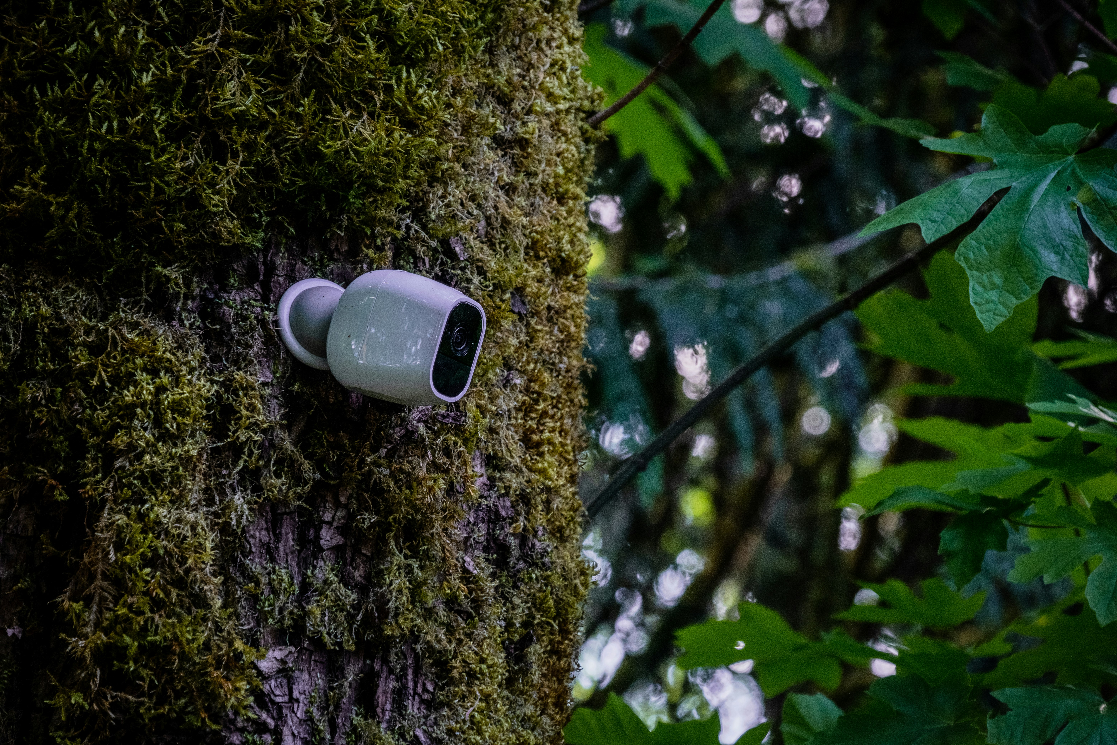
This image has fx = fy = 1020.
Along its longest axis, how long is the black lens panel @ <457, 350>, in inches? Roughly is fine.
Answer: Best guess, 2 inches.
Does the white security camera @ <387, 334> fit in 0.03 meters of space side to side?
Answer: No.
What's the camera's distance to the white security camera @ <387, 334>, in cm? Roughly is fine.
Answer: Roughly 49 centimeters from the viewpoint.
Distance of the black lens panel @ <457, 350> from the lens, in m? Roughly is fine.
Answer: That's 0.50 meters.
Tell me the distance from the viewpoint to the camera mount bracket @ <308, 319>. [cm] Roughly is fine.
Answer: Estimated at 51 centimeters.
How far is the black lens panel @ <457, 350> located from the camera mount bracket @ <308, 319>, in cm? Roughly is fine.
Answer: Close to 8 centimeters.
